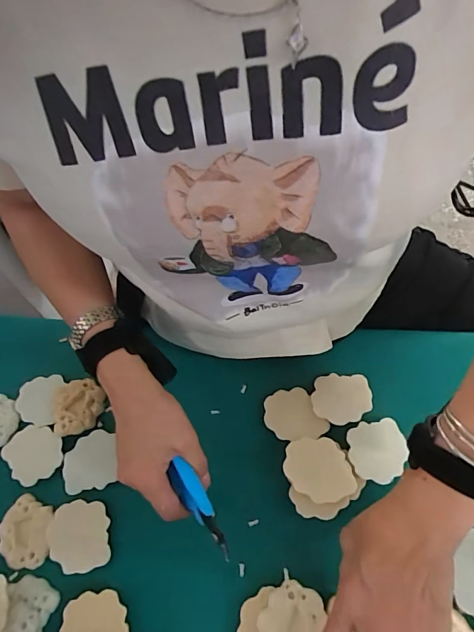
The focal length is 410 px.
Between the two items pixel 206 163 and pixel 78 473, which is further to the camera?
pixel 78 473

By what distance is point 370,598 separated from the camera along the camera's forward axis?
278 mm

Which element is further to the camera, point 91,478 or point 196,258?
point 91,478

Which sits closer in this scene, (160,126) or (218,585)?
(160,126)

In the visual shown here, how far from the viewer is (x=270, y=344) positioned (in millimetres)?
408

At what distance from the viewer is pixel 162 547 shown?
0.392 meters

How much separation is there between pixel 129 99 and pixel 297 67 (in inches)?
2.91

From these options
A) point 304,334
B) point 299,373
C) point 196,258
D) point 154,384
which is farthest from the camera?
point 299,373

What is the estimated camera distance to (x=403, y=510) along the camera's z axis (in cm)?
29.1

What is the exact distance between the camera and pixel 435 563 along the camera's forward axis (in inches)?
10.85

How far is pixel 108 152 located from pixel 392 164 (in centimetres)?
12.9

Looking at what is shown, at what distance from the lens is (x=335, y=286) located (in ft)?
0.977

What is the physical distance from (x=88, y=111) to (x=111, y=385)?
0.726 feet

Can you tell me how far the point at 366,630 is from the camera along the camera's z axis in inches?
10.75

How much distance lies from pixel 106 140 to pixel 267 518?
1.171 feet

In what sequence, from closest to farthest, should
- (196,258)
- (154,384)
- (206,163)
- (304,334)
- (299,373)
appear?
(206,163)
(196,258)
(154,384)
(304,334)
(299,373)

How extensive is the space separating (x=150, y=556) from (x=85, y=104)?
383mm

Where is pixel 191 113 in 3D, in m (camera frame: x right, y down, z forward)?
(-0.020, -0.090, 0.180)

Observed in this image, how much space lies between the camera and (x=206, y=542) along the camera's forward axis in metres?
0.392

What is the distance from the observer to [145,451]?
0.327m

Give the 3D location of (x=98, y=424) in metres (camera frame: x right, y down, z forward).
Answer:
(-0.154, 0.120, 0.453)

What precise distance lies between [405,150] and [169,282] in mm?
160

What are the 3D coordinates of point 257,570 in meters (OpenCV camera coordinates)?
(0.018, 0.232, 0.372)
